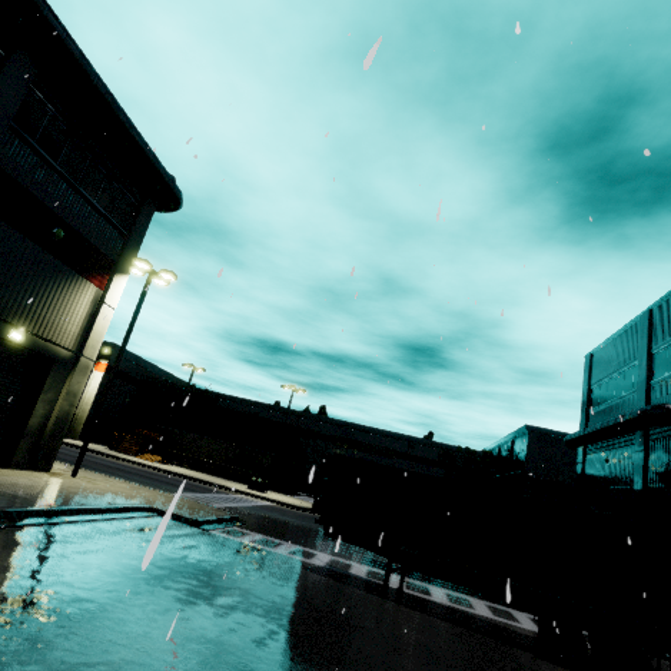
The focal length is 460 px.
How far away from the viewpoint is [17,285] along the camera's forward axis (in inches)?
621

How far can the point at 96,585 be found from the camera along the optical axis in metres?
8.06

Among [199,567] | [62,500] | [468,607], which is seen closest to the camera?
[199,567]

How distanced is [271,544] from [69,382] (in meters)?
10.7

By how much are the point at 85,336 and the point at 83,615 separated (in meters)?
15.1

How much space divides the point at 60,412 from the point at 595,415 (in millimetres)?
30243

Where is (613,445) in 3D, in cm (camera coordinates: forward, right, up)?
(2669, 1560, -624)

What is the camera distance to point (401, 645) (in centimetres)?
936

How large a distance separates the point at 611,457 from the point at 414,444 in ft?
126

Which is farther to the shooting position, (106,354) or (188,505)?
(106,354)

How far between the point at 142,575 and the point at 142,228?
55.2ft

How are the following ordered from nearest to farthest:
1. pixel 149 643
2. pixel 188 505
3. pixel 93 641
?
pixel 93 641 → pixel 149 643 → pixel 188 505

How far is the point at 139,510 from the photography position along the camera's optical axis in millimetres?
16035

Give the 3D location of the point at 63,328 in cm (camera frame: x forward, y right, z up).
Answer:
(1819, -1115, 29)

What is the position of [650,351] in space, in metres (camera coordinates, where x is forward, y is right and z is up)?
(24.22, 16.02, -0.81)

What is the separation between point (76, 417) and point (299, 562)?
42.1 meters

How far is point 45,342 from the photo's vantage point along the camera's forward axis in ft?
57.0

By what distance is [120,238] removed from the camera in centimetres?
2058

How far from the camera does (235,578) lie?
11027 millimetres

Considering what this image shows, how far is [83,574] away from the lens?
8.46 metres

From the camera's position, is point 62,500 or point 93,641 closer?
point 93,641

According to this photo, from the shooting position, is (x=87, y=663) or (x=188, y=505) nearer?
(x=87, y=663)

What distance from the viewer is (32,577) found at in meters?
7.63
